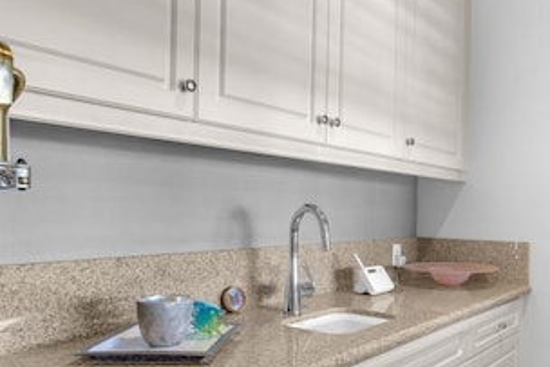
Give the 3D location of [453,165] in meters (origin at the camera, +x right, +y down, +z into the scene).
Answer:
(0.86, -0.09, 2.46)

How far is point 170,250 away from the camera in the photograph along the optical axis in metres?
1.71

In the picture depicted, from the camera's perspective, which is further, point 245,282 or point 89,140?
point 245,282

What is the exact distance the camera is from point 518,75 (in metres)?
2.42

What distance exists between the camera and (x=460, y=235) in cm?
260

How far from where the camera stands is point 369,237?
8.23 feet

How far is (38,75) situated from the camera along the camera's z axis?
115cm

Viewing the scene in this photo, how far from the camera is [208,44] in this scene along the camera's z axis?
143 cm

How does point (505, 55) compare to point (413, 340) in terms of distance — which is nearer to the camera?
point (413, 340)

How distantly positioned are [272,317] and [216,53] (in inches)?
32.5

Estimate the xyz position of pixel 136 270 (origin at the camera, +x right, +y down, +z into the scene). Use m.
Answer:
(-0.38, 0.25, 1.60)

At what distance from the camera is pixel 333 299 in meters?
2.08

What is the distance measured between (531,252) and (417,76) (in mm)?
978

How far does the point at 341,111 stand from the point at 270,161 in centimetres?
36

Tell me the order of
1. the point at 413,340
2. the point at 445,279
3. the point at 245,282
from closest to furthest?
1. the point at 413,340
2. the point at 245,282
3. the point at 445,279

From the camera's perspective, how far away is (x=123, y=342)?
4.30 feet

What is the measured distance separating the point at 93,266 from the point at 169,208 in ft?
0.96

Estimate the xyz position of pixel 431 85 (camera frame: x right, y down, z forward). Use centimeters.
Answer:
(70, -44, 232)

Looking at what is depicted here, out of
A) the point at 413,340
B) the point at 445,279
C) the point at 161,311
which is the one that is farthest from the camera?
the point at 445,279

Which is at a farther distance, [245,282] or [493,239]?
[493,239]

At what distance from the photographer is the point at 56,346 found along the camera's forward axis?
1.39 meters

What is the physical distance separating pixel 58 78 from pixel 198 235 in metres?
0.75

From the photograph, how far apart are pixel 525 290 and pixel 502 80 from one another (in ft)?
3.34
